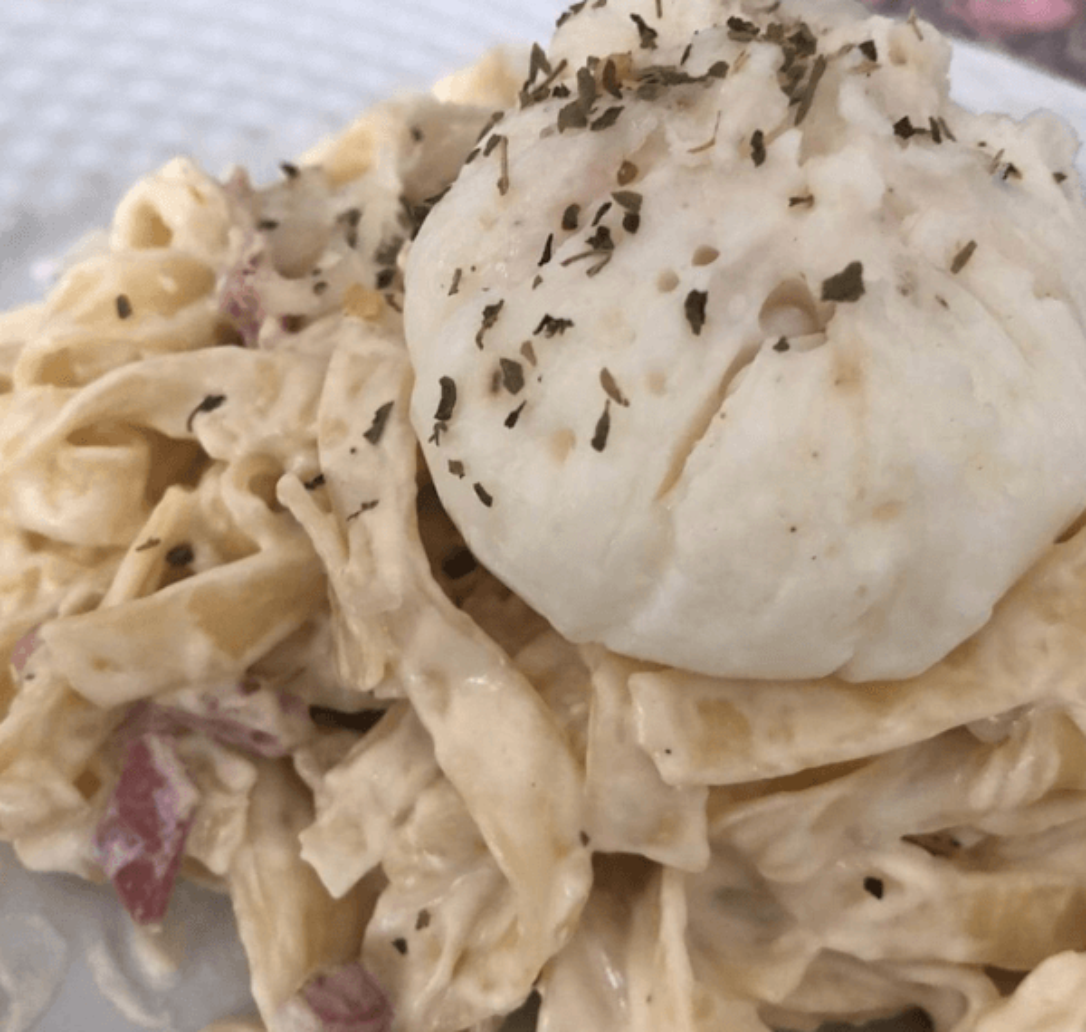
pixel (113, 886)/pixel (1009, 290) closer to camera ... Pixel (1009, 290)
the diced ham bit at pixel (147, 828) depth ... 7.2 inches
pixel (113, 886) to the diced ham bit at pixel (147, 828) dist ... 0.3 inches
